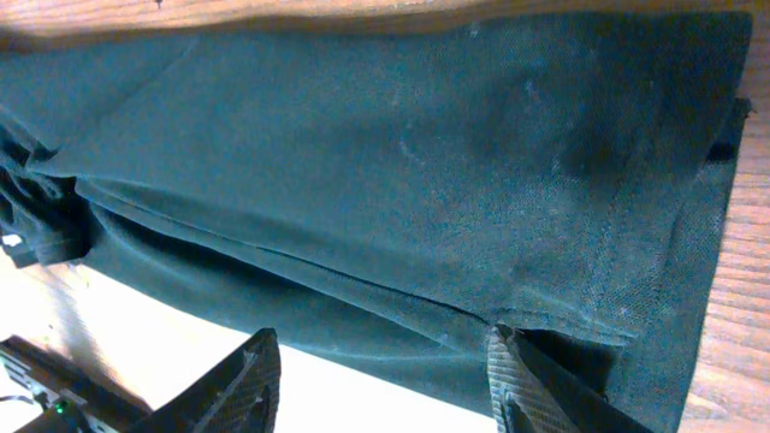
How far in front of the end effector tip, along its axis, is the fabric at (x=375, y=194)?
(a) 300 millimetres
(b) 195 millimetres
(c) 127 millimetres
(d) 82 millimetres
=> (d) 82 millimetres
Tell me how to nudge the arm so it's aiming right at the fabric at (x=375, y=194).
=> 3 millimetres to the left, 10 millimetres up.
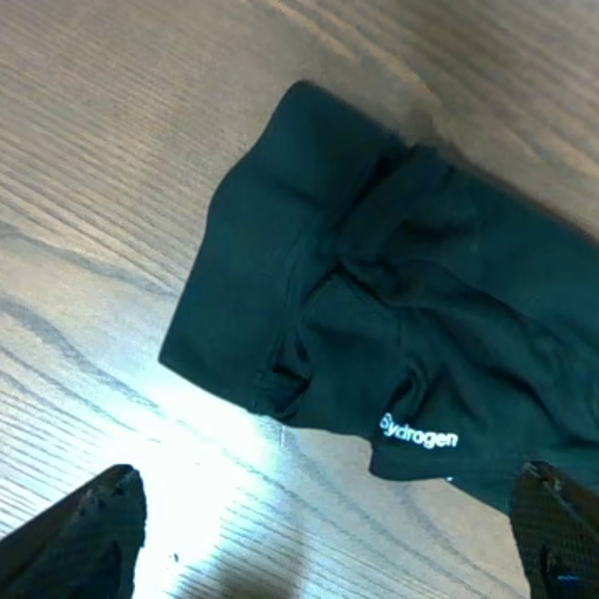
How far in front of the end effector tip, along its axis, is the logo at (x=431, y=440)?
(a) 390 millimetres
(b) 195 millimetres
=> (b) 195 millimetres
